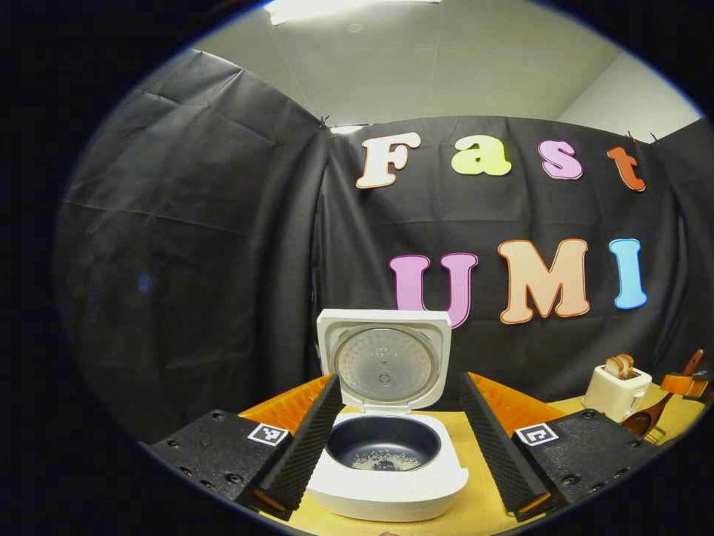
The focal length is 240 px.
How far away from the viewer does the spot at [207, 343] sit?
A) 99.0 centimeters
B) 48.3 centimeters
B)
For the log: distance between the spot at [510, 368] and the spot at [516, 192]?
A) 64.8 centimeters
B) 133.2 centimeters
A)
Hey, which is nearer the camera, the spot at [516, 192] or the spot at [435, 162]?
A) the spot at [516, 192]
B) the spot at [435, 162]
A)
